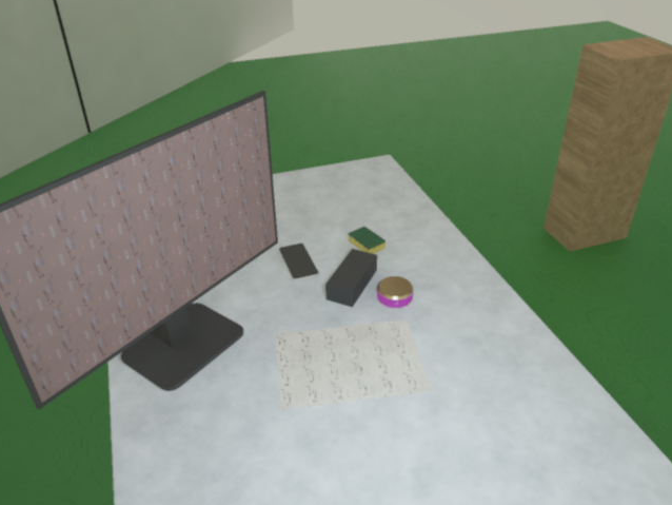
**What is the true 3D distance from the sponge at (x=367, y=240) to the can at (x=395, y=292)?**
Approximately 0.23m

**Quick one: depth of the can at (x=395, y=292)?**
Approximately 1.39m

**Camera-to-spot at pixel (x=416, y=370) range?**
Approximately 1.24m

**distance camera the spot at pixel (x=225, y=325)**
Approximately 1.35m

